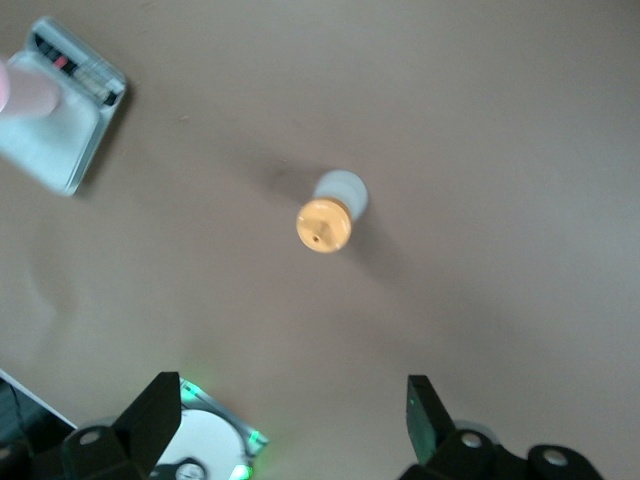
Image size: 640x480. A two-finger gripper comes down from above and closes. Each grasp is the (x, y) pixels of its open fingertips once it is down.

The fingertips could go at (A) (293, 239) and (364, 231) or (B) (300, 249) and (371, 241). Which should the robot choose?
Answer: A

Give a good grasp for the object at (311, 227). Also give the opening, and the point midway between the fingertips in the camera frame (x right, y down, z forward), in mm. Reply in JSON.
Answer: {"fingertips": [[294, 202], [355, 245]], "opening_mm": 75, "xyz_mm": [3, -18, 387]}

